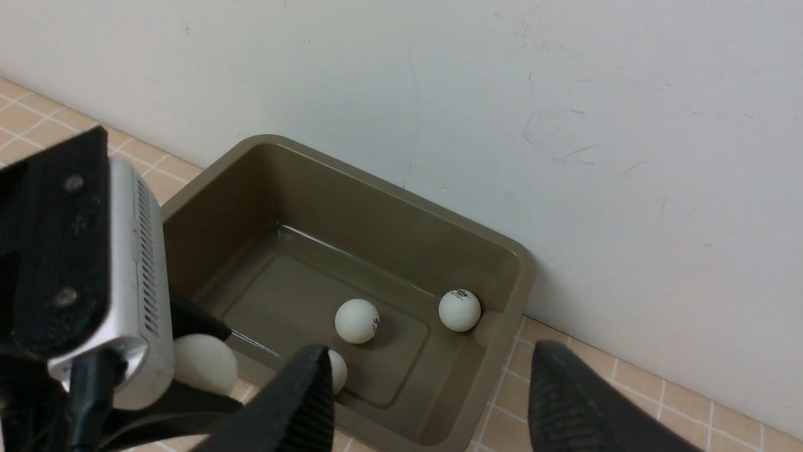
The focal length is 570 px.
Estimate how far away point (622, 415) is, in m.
0.085
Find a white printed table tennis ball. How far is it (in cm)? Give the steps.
Location: (358, 314)
Edge pixels: (346, 341), (366, 300)
Apparent size = √((366 − 346)² + (341 − 300)²) = 46 px
Actual size ≈ 4.0 cm
Distance from the camera = focal length × actual size / apparent size = 570 × 4.0 / 46 = 49.6 cm
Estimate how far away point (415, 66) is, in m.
0.450
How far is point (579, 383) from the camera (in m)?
0.094
